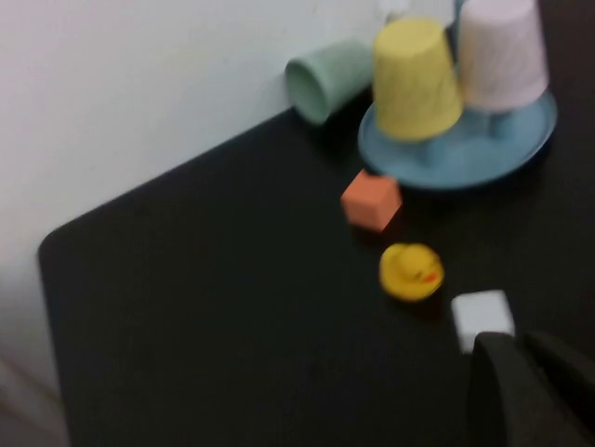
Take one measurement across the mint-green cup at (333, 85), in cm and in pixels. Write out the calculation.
Physical span ≈ 7.3 cm
Endpoints: (321, 49), (341, 107)
Span in the image = √((341 − 321)² + (107 − 49)²) = 61 px
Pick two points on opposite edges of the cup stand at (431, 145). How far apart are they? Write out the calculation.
Physical span ≈ 19.6 cm
Endpoints: (359, 152), (551, 136)
Span in the image = √((551 − 359)² + (152 − 136)²) = 193 px
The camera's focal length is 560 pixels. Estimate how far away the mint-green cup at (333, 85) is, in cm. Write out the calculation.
Distance = focal length × physical span ÷ span in the image = 560 × 7.3 ÷ 61 = 67.0 cm
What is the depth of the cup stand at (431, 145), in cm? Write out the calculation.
Distance = focal length × physical span ÷ span in the image = 560 × 19.6 ÷ 193 = 56.9 cm
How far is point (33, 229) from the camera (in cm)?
68.0
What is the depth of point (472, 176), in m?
0.557
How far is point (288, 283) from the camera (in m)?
0.531
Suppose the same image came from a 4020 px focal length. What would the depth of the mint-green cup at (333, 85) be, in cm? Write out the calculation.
Distance = focal length × physical span ÷ span in the image = 4020 × 7.3 ÷ 61 = 481.1 cm
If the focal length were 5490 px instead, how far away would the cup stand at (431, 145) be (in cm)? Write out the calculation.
Distance = focal length × physical span ÷ span in the image = 5490 × 19.6 ÷ 193 = 557.5 cm
